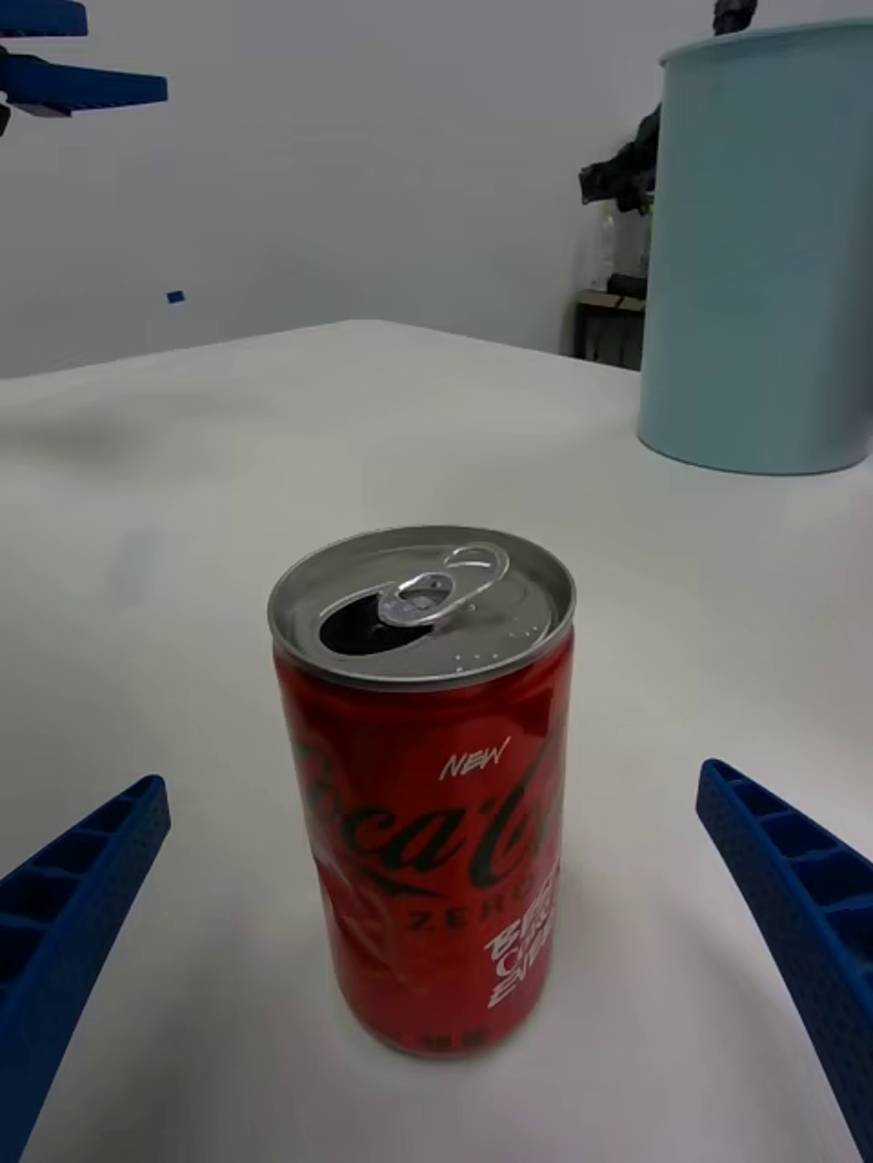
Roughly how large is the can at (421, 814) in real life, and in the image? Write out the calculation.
Actual size ≈ 10.8 cm
Edges: (421, 527), (421, 1053)
Apparent size = 1053 - 527 = 526 px
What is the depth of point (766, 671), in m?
0.265
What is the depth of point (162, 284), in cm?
126.5
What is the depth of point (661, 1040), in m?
0.153
